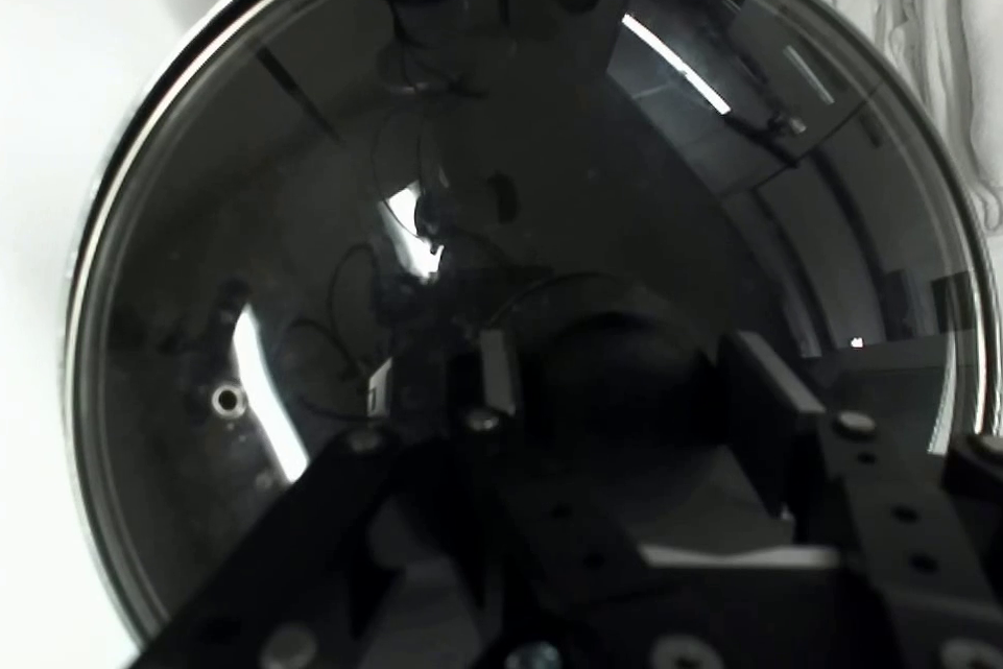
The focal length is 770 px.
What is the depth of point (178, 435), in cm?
20.0
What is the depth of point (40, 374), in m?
0.291
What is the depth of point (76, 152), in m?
0.286
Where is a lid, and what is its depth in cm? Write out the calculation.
Pixel: (531, 127)
Edge pixels: (71, 306), (954, 176)
Size in pixels = sqrt((954 - 71)**2 + (306 - 176)**2) = 893 px
Physical size ~ 23.5 cm
Depth = focal length * physical size / size in pixels = 770 * 23.5 / 893 = 20.3 cm
